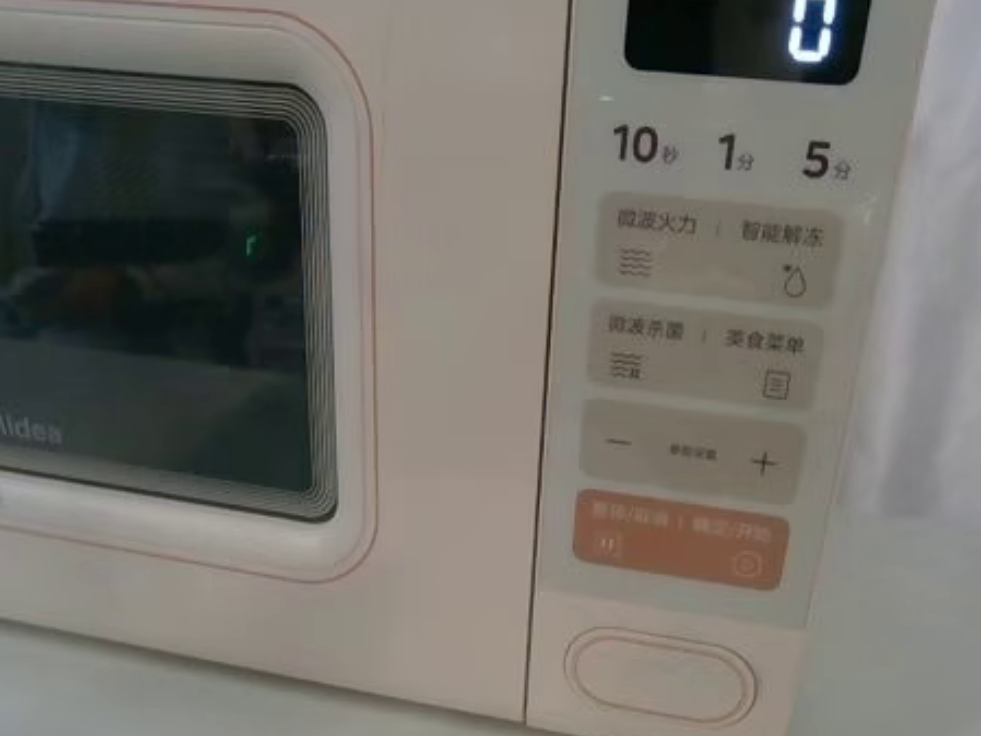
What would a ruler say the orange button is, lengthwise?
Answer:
5.9cm
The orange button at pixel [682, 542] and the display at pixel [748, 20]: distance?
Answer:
13.0cm
